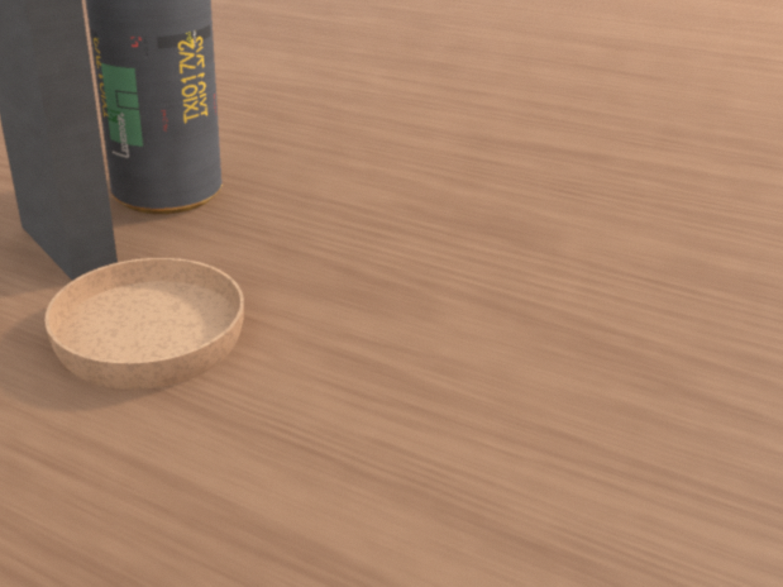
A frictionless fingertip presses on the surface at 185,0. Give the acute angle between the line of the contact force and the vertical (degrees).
90 degrees
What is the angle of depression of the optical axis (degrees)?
31 degrees
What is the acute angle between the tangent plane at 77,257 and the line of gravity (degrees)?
0 degrees
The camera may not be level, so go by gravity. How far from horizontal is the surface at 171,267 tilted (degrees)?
86 degrees
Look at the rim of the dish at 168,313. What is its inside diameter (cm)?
7 centimetres
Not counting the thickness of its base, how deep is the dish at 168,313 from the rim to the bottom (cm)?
1 centimetre
